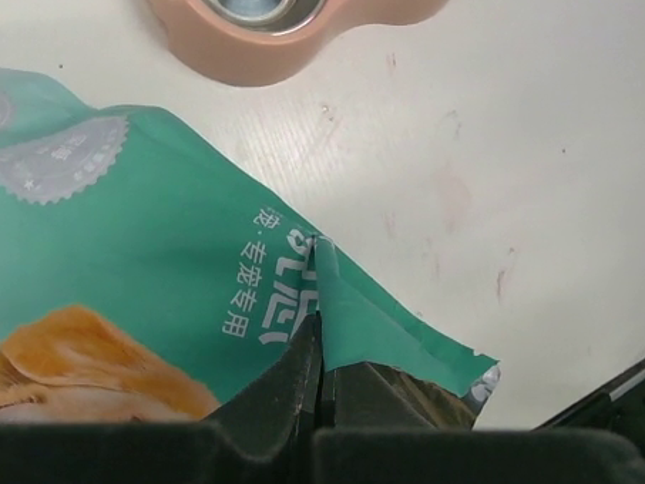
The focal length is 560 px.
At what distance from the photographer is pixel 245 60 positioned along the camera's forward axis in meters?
0.419

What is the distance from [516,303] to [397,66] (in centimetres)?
25.8

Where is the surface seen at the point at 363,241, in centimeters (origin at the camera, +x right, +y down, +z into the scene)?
(3.6, 0.0, 48.4)

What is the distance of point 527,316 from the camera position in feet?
1.815

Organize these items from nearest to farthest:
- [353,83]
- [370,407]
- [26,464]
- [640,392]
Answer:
1. [26,464]
2. [370,407]
3. [353,83]
4. [640,392]

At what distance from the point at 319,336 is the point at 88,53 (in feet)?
1.170

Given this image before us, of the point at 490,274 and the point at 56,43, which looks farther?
the point at 490,274

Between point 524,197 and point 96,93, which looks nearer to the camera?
point 96,93

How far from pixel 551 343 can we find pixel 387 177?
253mm

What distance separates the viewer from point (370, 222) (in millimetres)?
488

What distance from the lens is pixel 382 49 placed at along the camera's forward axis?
0.501 m

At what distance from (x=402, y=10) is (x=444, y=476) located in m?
0.509

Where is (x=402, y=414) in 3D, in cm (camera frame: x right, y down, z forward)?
(1.2, 2.6, 8.3)

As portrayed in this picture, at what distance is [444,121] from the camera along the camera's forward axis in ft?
1.717

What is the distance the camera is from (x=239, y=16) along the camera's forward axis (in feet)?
1.389

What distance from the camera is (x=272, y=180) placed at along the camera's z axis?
0.454 meters

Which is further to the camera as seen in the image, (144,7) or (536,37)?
(536,37)

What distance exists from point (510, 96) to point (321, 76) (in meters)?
0.207

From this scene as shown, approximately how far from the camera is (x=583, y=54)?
60.2cm

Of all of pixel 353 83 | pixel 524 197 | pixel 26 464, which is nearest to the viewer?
pixel 26 464

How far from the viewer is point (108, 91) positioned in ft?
1.344

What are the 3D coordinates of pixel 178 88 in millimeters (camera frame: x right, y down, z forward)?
(-108, -115, 429)

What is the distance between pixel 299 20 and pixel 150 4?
0.111 metres
